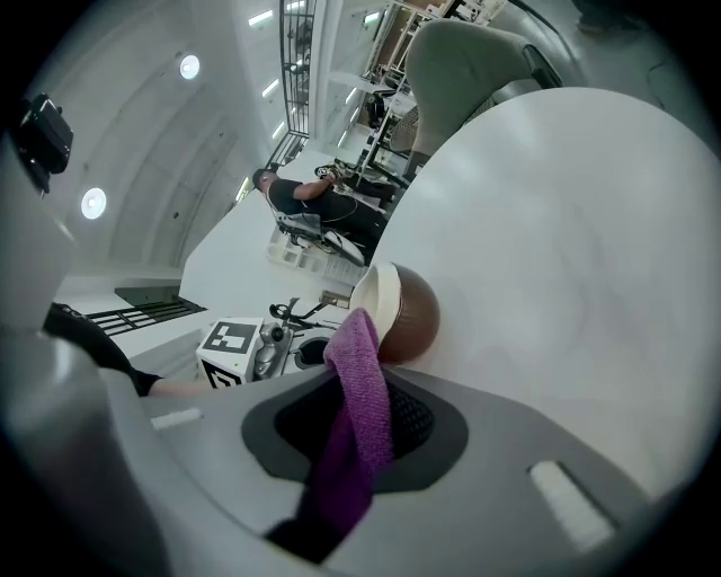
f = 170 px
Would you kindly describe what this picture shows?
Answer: A fisheye view shows a grey gripper with a purple cloth by a brown and cream rounded container on a white table, with a person in dark clothes and a cap seated in the workspace behind.
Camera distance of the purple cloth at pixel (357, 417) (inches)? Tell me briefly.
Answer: Approximately 3.0 inches.
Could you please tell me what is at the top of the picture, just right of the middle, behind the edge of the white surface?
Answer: It is a chair with a greyish-green back.
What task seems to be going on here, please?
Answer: Handling a cloth near a bowl-like container
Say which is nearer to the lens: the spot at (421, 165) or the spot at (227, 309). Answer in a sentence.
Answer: Pretty sure it's the spot at (421, 165).
